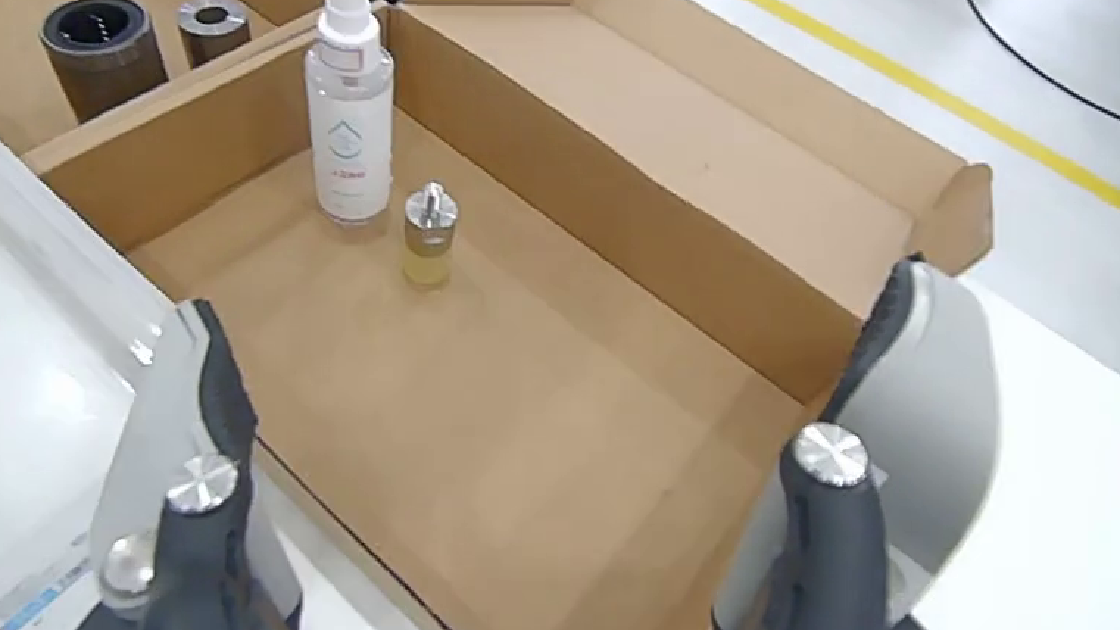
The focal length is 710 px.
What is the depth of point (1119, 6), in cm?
240.9
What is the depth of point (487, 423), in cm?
33.2
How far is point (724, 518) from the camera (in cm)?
32.5
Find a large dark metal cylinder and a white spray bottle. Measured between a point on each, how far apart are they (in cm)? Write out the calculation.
Large dark metal cylinder: pixel (93, 58), depth ≈ 33.5 cm
White spray bottle: pixel (346, 118), depth ≈ 32.8 cm
Difference in the image plane ≈ 13.0 cm
Depth difference = 33.5 - 32.8 = 0.7 cm
Total distance = √(difference in the image plane² + depth difference²) = √(13.0² + 0.7²) = 13.0 cm
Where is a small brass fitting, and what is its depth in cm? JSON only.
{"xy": [427, 242], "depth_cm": 34.3}
